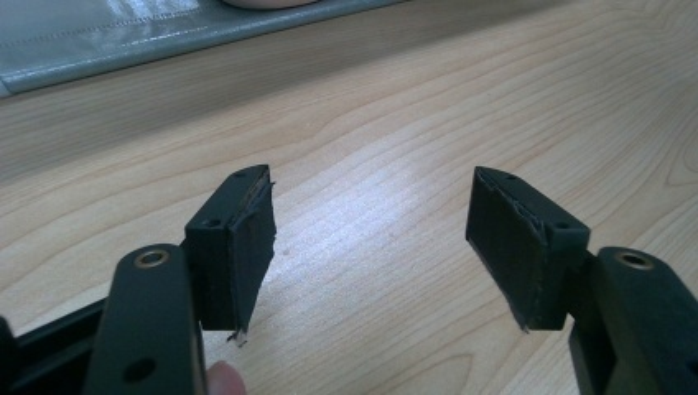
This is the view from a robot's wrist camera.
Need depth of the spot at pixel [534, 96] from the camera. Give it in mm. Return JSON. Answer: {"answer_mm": 234}
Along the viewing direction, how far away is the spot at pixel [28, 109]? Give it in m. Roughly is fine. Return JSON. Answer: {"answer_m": 0.16}
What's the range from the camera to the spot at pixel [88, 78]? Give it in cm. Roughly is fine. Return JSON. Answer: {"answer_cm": 17}
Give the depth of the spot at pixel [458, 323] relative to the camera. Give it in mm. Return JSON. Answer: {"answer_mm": 149}
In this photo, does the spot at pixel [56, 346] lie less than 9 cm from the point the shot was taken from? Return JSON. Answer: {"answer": true}
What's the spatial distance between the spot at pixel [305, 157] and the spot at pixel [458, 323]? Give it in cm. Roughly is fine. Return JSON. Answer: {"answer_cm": 10}
